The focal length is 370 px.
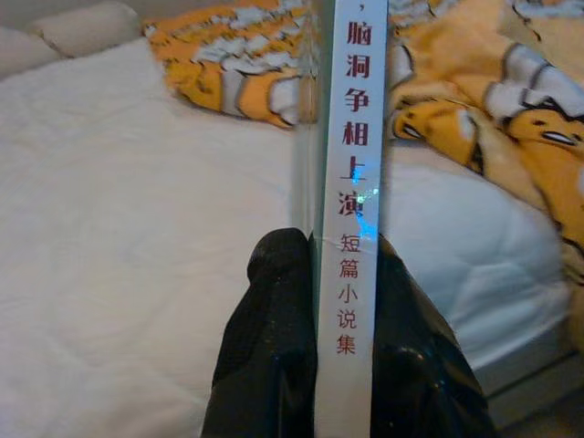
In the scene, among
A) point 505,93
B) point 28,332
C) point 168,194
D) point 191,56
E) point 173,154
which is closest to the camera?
point 28,332

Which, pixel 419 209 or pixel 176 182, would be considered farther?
pixel 176 182

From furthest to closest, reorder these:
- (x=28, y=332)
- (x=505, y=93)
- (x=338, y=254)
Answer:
(x=505, y=93) → (x=28, y=332) → (x=338, y=254)

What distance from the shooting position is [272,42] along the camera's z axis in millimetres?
896

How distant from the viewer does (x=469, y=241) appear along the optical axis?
0.409m

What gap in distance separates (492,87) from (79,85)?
92.3 cm

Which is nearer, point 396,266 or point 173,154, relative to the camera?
point 396,266

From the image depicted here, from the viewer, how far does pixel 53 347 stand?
365 mm

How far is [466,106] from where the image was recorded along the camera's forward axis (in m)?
0.462

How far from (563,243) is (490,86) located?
0.201 metres

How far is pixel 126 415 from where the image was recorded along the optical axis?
0.345 m

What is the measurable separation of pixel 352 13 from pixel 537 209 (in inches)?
16.55

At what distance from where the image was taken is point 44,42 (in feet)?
3.577

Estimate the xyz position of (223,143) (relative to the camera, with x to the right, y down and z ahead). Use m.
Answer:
(-0.115, -0.123, 0.593)

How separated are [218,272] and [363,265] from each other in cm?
35.6

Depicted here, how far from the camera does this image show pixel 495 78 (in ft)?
1.490

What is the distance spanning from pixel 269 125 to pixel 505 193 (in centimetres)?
35.8

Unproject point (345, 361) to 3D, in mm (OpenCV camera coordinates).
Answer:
(8, 23, 61)

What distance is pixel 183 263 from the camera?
41.8 cm

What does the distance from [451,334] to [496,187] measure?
42.6 centimetres

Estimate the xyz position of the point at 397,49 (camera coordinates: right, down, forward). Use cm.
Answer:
(15.5, -26.2, 56.9)

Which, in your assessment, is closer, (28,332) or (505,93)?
(28,332)

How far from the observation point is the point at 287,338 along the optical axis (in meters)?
0.059
